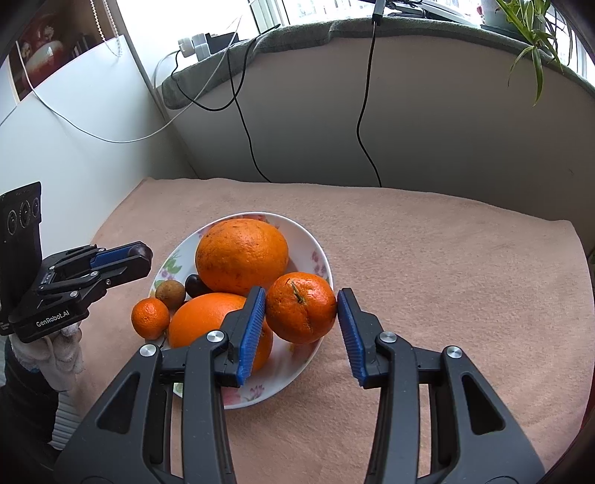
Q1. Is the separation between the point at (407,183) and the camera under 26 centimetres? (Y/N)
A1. N.

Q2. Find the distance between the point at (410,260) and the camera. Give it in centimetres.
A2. About 18.1 centimetres from the camera.

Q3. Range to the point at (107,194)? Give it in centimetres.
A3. Around 38.0 centimetres.

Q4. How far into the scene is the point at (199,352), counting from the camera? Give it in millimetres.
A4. Looks like 66 millimetres.

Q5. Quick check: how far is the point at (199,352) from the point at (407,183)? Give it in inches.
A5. approx 15.6 inches

